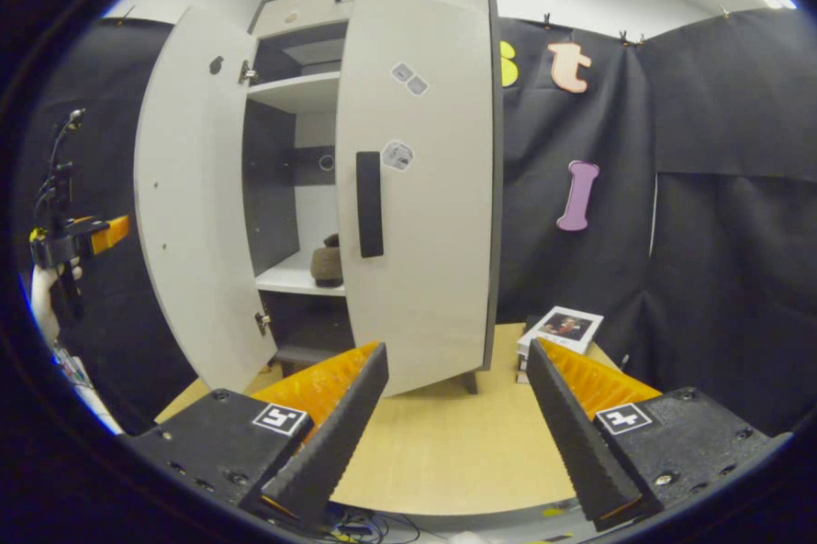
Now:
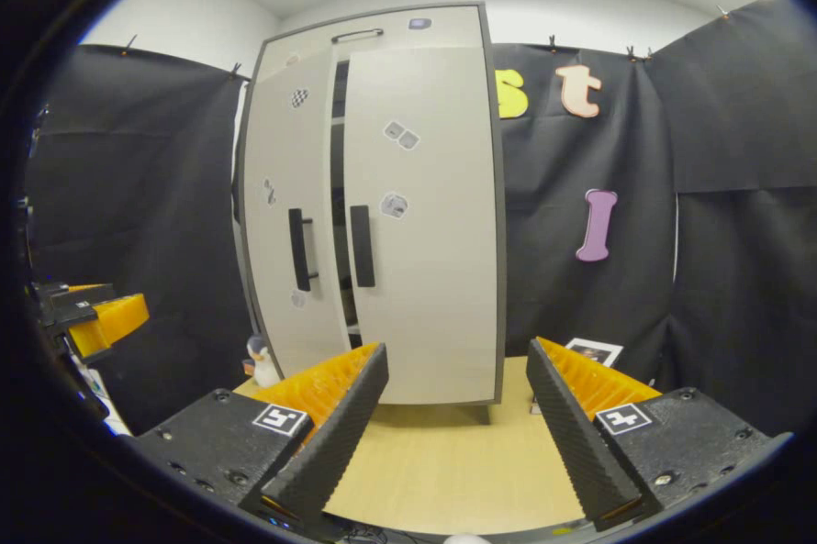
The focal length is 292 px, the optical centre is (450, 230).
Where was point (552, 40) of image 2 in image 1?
[546, 18]
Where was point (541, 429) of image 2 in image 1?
[530, 402]
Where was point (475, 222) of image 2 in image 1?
[474, 181]
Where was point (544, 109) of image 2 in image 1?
[533, 81]
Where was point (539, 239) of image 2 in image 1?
[521, 206]
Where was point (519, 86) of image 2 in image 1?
[510, 58]
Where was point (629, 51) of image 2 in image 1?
[621, 35]
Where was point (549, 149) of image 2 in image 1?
[536, 120]
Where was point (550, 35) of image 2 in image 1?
[545, 13]
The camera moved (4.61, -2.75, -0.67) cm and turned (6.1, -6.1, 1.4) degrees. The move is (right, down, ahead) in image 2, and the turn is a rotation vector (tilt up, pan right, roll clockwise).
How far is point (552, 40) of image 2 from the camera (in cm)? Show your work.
Match in image 1: (546, 18)
Lens distortion: too large to triangulate
Depth ≈ 92.1 cm
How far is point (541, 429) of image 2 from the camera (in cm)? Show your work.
Match in image 1: (530, 402)
Lens distortion: too large to triangulate
Depth ≈ 51.8 cm
